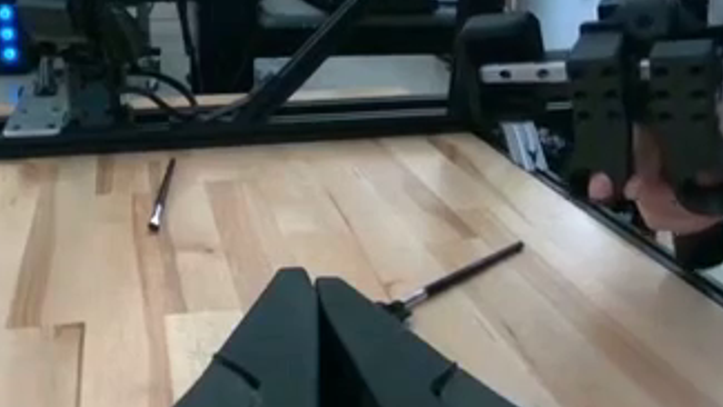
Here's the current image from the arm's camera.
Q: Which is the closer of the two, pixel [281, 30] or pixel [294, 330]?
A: Pixel [294, 330].
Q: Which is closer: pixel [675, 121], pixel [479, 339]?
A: Pixel [675, 121].
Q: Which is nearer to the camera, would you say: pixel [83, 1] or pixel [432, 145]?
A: Pixel [83, 1].
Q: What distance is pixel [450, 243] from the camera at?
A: Approx. 50.8 cm.
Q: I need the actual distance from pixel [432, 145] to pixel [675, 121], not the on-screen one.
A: Approx. 39.6 cm.
